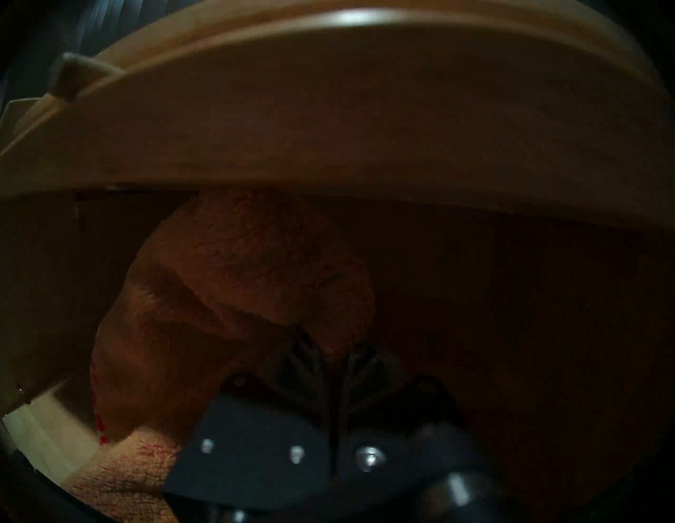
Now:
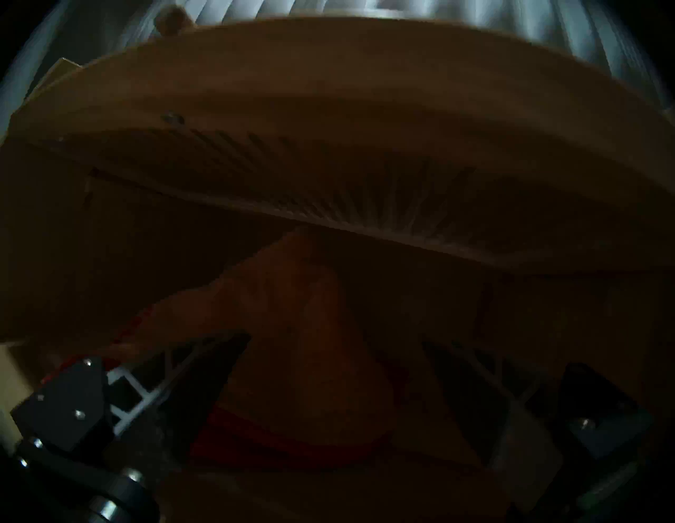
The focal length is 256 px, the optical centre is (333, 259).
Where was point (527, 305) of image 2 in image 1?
[552, 245]
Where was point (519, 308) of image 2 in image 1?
[543, 247]
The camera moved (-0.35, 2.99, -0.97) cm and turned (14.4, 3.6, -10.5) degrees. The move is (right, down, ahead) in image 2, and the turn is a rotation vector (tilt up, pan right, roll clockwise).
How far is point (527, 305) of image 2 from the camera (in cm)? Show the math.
In image 1: (552, 245)
Lens distortion: too large to triangulate
Depth by eye ~ 20.8 cm
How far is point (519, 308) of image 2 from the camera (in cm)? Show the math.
In image 1: (543, 247)
Lens distortion: too large to triangulate
Depth by eye ~ 22.3 cm
